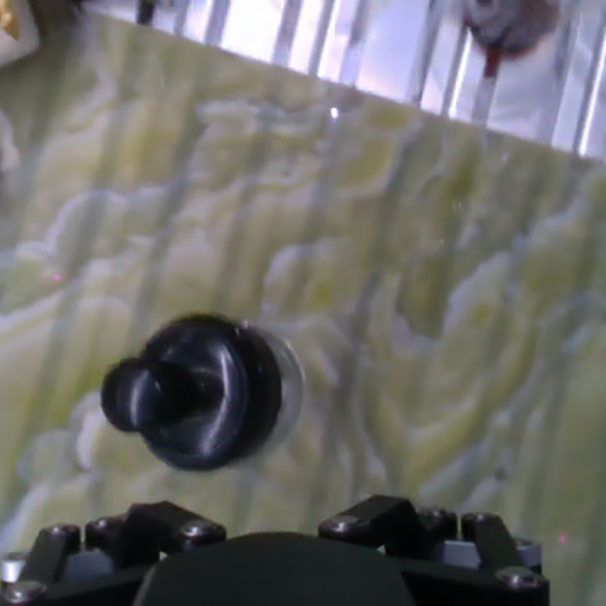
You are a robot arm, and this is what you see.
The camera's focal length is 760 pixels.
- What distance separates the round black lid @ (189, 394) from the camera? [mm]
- Maybe 289 mm.
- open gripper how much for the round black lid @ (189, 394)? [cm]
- The round black lid @ (189, 394): about 6.2 cm.
